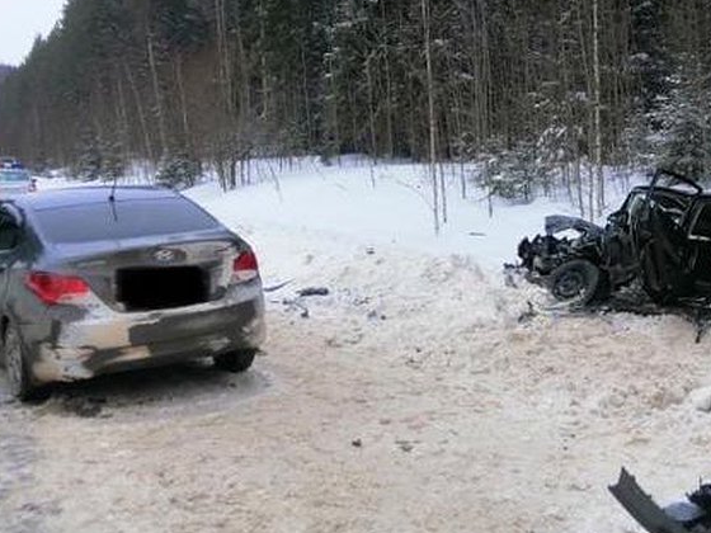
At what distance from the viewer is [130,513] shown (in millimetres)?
5174

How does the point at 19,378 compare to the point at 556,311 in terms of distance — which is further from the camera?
the point at 556,311

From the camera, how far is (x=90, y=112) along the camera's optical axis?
6309 centimetres

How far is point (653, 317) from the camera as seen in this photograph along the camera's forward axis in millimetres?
8871

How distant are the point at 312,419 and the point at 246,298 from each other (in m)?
1.18

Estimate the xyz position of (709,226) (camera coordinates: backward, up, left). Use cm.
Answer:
(-884, 36, -317)

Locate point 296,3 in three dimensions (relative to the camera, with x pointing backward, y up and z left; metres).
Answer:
(-41.89, 10.98, 2.45)

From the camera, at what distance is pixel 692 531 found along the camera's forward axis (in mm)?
4310

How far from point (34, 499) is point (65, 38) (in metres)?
78.7

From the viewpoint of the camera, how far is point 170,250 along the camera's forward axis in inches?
283

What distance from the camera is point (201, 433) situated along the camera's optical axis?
6.57 meters

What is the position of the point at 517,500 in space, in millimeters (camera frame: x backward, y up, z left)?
(-5214, -1227, -848)

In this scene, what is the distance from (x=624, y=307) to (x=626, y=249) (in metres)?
0.55

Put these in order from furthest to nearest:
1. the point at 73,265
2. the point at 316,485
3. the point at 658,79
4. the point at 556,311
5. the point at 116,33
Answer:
the point at 116,33 > the point at 658,79 > the point at 556,311 > the point at 73,265 > the point at 316,485

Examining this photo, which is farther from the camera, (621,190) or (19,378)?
(621,190)

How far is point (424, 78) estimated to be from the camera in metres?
28.3

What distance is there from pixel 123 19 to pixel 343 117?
2253 cm

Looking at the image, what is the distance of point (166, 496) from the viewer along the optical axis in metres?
5.40

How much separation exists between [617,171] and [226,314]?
16.2 meters

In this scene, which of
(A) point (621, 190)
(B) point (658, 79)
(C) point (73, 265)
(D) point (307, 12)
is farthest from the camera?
(D) point (307, 12)

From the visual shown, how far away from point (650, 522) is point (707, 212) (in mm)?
5121

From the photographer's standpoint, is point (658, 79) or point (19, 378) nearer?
point (19, 378)

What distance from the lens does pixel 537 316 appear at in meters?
9.33
